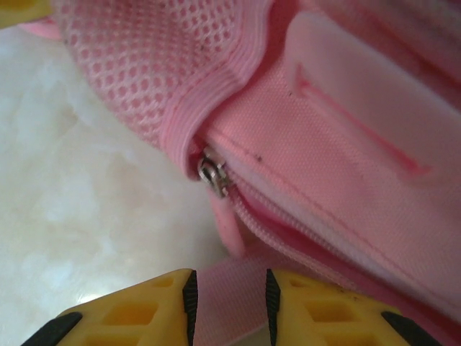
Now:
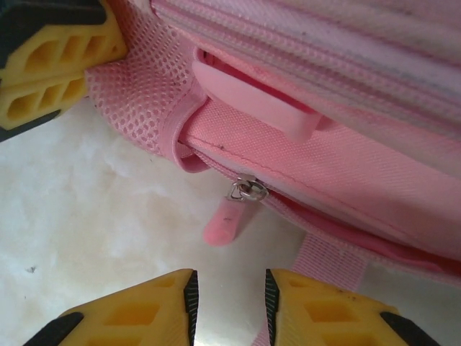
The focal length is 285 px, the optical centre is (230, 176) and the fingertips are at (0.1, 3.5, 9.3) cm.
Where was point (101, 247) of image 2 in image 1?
[35, 204]
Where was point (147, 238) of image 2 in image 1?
[97, 207]
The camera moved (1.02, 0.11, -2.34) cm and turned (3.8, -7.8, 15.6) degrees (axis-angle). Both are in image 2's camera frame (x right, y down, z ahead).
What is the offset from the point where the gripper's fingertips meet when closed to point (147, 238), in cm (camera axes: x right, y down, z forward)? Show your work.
In image 1: (97, 207)
Lens distortion: small
Corrected for the turn = (97, 207) rotated by (-3.8, 7.8, -15.6) degrees = (155, 252)
Disparity in y = 252 − 238 = 14 px
Pixels from centre = 252 − 176 = 76 px
Depth = (focal length × move down − pixels from centre × move ahead) ÷ disparity = (285 × 0.11 − 76 × (-2.34)) ÷ 14 = (31.35 − (-177.84)) ÷ 14 = 209.19 ÷ 14 = 14.9 cm
Right of the camera = (x − centre x) × depth ÷ focal length = (147 − 230) × 14.9 ÷ 285 = -4.3 cm
Down from the camera = (y − centre y) × depth ÷ focal length = (238 − 176) × 14.9 ÷ 285 = 3.2 cm
From the fingertips = (right, down, depth) − fingertips = (-4.3, 3.2, 14.9) − (0.1, 3.5, 9.3) = (-4.4, -0.3, 5.6) cm
Between the fingers? no
